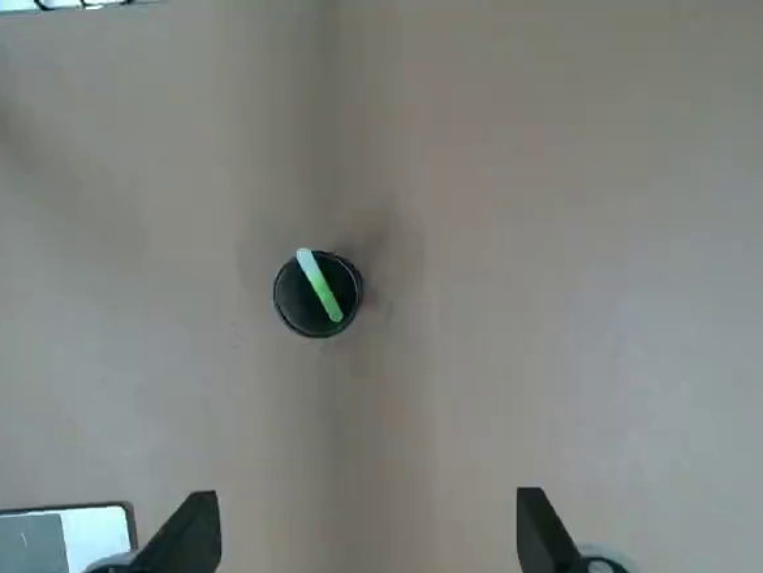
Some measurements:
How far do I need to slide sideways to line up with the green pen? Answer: left: 3.2 inches
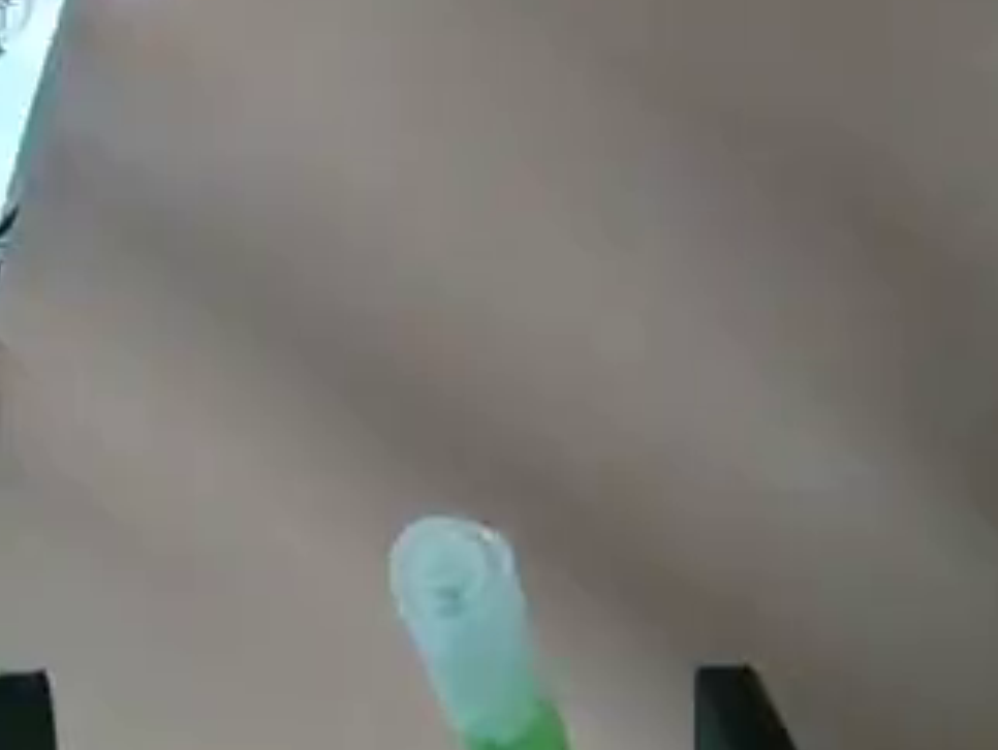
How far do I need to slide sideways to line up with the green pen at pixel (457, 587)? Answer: right: 0.4 inches
